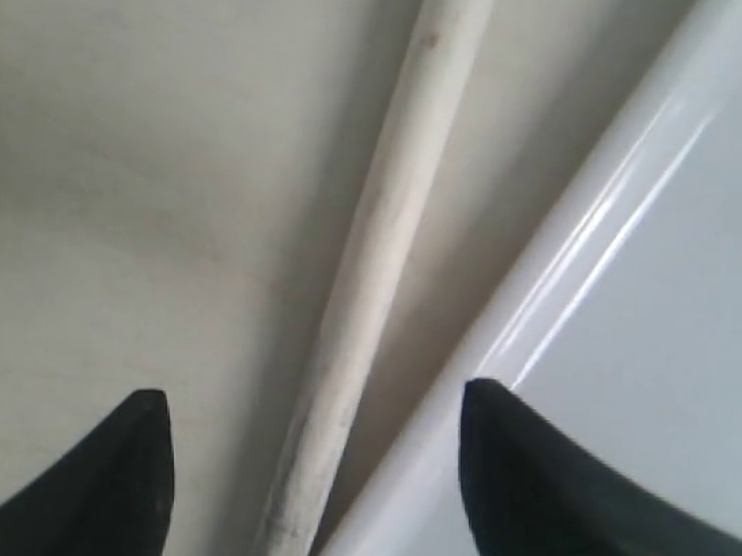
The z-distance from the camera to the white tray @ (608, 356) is 15.8 cm.
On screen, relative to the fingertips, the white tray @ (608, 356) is higher.
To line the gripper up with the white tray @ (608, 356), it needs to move 7.0 cm to the right.
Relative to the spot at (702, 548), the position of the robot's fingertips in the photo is higher.
